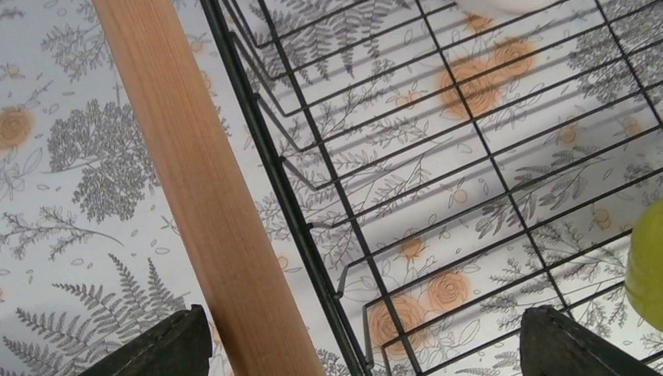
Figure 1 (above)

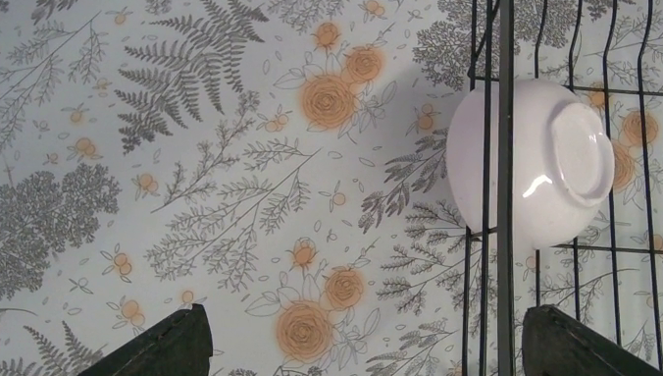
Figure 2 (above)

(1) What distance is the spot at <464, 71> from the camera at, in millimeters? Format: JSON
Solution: {"result_mm": 329}
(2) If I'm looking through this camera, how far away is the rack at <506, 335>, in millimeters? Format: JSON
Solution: {"result_mm": 152}
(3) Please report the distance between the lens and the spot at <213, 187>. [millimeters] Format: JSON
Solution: {"result_mm": 329}
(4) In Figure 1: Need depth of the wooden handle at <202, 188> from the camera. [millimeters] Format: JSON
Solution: {"result_mm": 100}
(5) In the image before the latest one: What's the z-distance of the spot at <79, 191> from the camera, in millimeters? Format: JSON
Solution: {"result_mm": 310}
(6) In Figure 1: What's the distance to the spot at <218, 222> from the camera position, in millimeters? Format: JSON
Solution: {"result_mm": 99}
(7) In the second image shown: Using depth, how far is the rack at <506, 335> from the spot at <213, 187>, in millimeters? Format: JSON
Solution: {"result_mm": 240}
